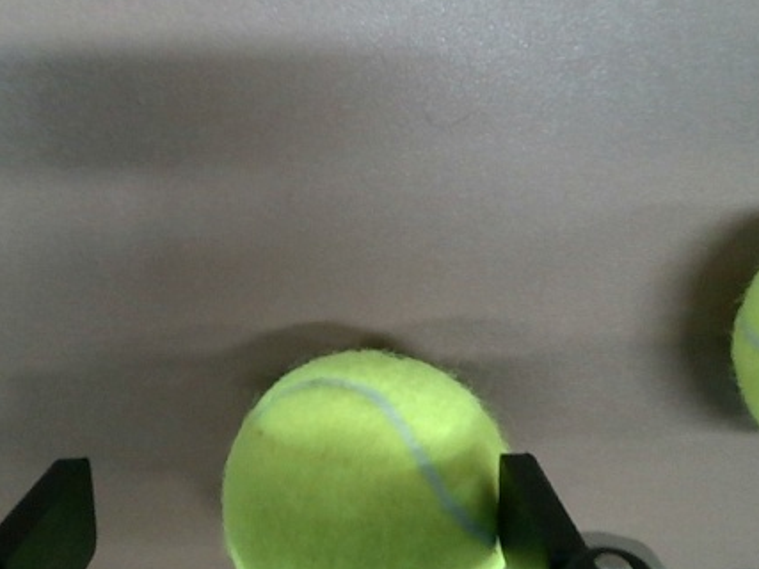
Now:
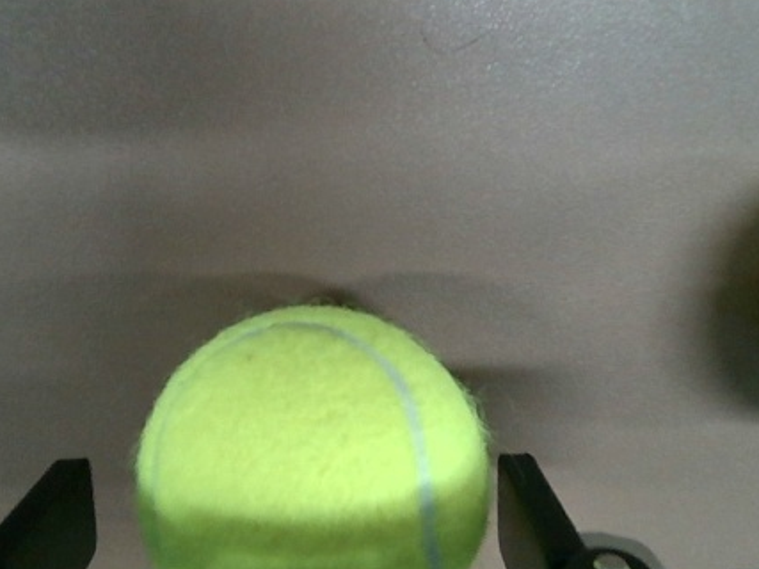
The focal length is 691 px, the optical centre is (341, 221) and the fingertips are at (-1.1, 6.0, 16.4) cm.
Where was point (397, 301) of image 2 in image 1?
[411, 336]
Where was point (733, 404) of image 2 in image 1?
[706, 415]
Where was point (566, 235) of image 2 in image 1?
[552, 274]
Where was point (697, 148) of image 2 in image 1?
[659, 197]
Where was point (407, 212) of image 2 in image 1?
[416, 259]
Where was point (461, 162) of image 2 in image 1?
[460, 216]
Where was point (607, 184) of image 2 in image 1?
[585, 229]
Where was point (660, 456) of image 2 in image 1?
[646, 463]
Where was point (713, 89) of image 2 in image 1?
[669, 148]
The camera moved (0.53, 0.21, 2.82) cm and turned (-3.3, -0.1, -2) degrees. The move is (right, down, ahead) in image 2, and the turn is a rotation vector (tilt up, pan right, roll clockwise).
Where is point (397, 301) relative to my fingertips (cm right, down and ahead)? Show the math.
In image 1: (411, 336)
Lens distortion: small
With the camera's turn undone = (411, 336) rotated by (3.3, 0.1, 2) degrees = (408, 298)
Disparity in x = 408 − 397 = 11 px
Pixels from centre = 408 − 341 = 67 px
Depth = (focal length × move right − pixels from centre × move ahead) / disparity = (691 × 0.53 − 67 × 2.82) / 11 = (366.23 − 188.94) / 11 = 177.29 / 11 = 16.1 cm
Right of the camera = (x − centre x) × depth / focal length = (397 − 341) × 16.1 / 691 = 1.3 cm
Down from the camera = (y − centre y) × depth / focal length = (301 − 221) × 16.1 / 691 = 1.9 cm
From the fingertips = (right, down, depth) − fingertips = (1.3, 1.9, 16.1) − (-1.1, 6.0, 16.4) = (2.4, -4.1, -0.3) cm
If I closed now, would that point be between the fingertips? no
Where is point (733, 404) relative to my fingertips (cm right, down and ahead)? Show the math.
In image 1: (706, 415)
Lens distortion: small
With the camera's turn undone = (706, 415) rotated by (3.3, 0.1, 2) degrees = (696, 385)
Disparity in x = 696 − 733 = -37 px
Pixels from centre = 696 − 341 = 355 px
Depth = (focal length × move right − pixels from centre × move ahead) / disparity = (691 × 0.53 − 355 × 2.82) / (-37) = (366.23 − 1001.1) / (-37) = -634.87 / (-37) = 17.2 cm
Right of the camera = (x − centre x) × depth / focal length = (733 − 341) × 17.2 / 691 = 9.8 cm
Down from the camera = (y − centre y) × depth / focal length = (404 − 221) × 17.2 / 691 = 4.6 cm
From the fingertips = (right, down, depth) − fingertips = (9.8, 4.6, 17.2) − (-1.1, 6.0, 16.4) = (10.9, -1.4, 0.8) cm
If I closed now, would that point be between the fingertips? no
